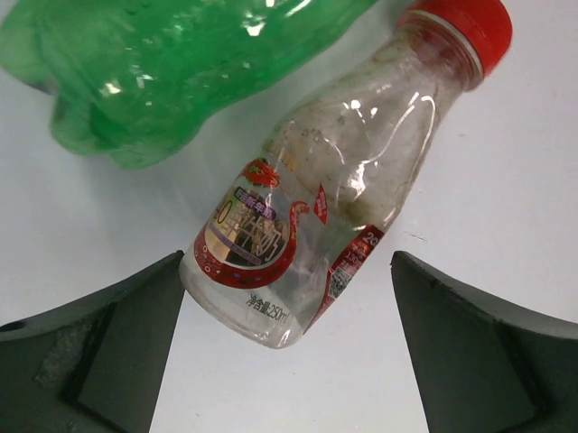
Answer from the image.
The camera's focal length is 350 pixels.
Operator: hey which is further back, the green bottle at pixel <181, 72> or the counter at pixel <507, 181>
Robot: The counter.
